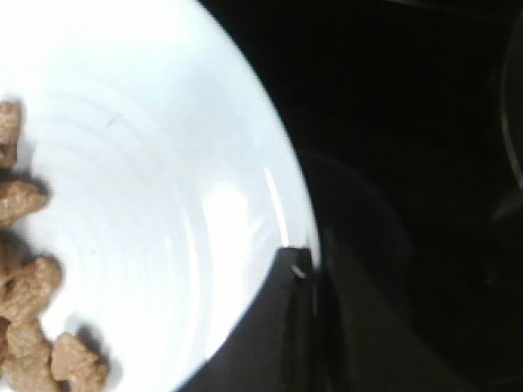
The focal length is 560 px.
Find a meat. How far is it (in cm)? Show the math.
Position in the image: (78, 366)
Opposite edges: (64, 380), (106, 366)
Span in pixels = sqrt((106 - 64)^2 + (380 - 366)^2) = 44 px
Real span: about 1.2 cm
Distance from the camera = focal length * real span / span in pixels = 560 * 1.2 / 44 = 15.3 cm
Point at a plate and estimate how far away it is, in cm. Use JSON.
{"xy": [156, 145], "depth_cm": 14.5}
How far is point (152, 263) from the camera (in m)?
0.147
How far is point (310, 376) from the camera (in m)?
0.091
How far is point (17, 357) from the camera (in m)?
0.152
